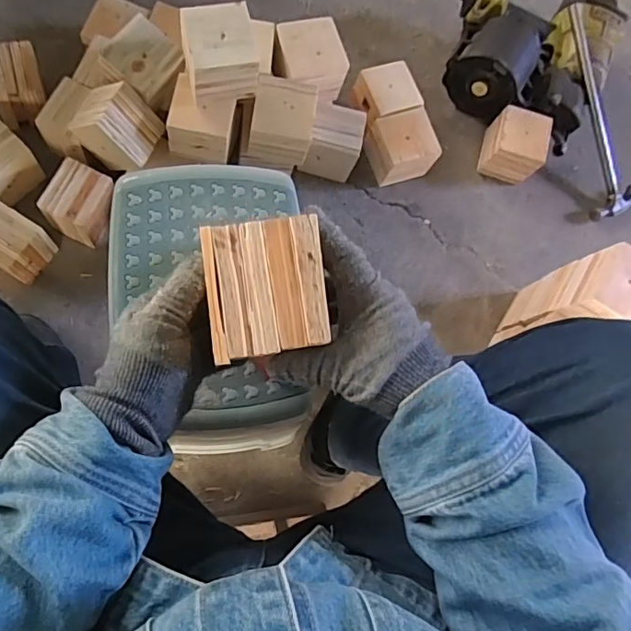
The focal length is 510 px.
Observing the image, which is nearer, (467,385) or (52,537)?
(52,537)

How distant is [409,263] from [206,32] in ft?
1.598

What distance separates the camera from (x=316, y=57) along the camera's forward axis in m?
0.831

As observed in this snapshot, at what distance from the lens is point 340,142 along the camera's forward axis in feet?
2.850

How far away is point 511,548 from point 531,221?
822 millimetres

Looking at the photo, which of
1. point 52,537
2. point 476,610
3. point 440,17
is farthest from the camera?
point 440,17

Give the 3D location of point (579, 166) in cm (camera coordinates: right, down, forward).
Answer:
(48.2, -27.1, 104.9)

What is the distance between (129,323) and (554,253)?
0.894 metres

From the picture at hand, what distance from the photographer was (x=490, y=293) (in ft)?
3.158

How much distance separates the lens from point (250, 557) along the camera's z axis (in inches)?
13.96

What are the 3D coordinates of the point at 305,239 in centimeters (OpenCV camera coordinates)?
(-0.9, -4.9, 34.8)

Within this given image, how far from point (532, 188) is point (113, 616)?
100.5 centimetres

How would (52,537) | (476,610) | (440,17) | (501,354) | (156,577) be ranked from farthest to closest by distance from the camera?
1. (440,17)
2. (501,354)
3. (476,610)
4. (156,577)
5. (52,537)

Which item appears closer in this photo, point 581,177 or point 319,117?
point 319,117

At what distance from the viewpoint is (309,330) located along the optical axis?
341mm

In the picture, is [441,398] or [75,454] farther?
[441,398]

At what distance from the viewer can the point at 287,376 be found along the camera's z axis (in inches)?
14.60

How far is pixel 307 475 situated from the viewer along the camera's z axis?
2.684 ft

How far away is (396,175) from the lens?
93.1cm

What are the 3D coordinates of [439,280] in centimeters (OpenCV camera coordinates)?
(21.4, -5.7, 96.0)

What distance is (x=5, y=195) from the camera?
79.0cm

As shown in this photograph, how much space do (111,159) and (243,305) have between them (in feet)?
1.947

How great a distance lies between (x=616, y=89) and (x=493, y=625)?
1.165m
